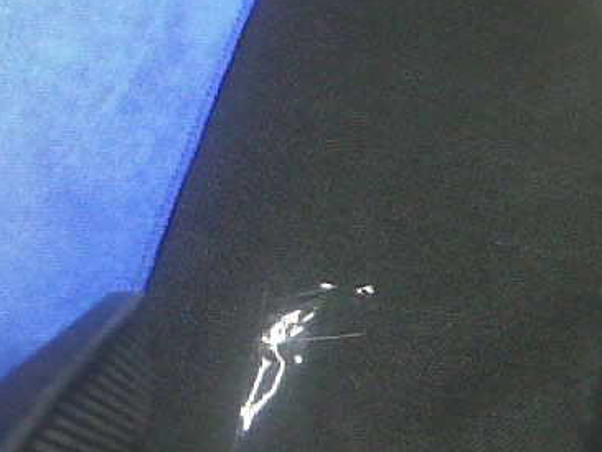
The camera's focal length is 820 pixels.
Estimate, in the real 3D scene, the distance from the surface at column 469, row 249 to the surface at column 14, row 282.
A: 19.4 centimeters
B: 27.4 centimeters
A
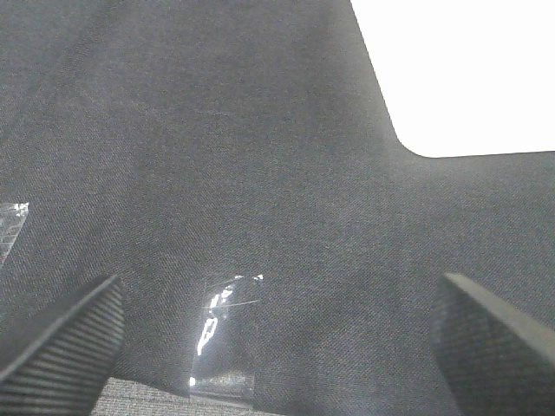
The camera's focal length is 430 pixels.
Estimate, in the real 3D scene, the distance from the surface at column 261, row 48 to the surface at column 368, row 396.
A: 37.7 centimeters
B: 126.9 centimeters
C: 84.6 centimeters
D: 56.5 centimeters
A
